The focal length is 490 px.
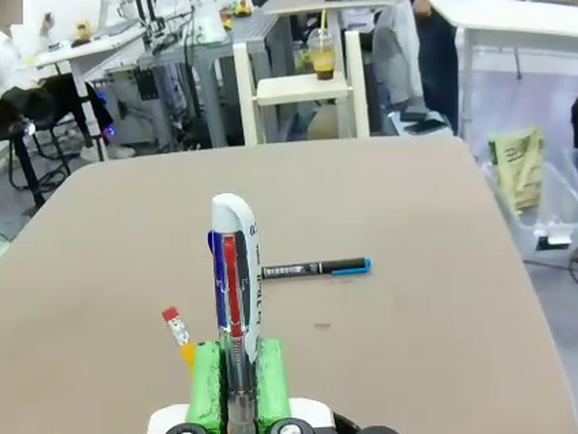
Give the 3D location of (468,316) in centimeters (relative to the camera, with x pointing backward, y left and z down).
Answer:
(-38.1, -14.8, 7.8)

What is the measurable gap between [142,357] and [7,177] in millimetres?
3118

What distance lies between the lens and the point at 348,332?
382 millimetres

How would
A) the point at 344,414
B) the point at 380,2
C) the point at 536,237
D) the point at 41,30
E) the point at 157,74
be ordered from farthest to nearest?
the point at 41,30 > the point at 157,74 > the point at 380,2 > the point at 536,237 > the point at 344,414

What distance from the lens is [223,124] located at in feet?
7.638

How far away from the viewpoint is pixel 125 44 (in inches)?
85.19

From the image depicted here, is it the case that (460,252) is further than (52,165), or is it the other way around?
(52,165)

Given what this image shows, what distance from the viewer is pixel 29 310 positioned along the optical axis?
44.7 cm

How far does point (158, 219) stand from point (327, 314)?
26.1 centimetres

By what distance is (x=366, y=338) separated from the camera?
0.375m

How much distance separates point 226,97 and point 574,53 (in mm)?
1528

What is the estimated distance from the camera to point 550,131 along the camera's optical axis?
2743 mm

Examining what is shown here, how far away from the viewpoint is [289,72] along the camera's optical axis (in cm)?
281.7

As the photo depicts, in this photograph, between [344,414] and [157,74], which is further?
[157,74]

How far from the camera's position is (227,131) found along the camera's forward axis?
242.6cm

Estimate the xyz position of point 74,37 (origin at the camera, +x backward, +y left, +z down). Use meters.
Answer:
(-2.255, 1.071, -0.946)

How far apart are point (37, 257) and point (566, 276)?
1.762 metres
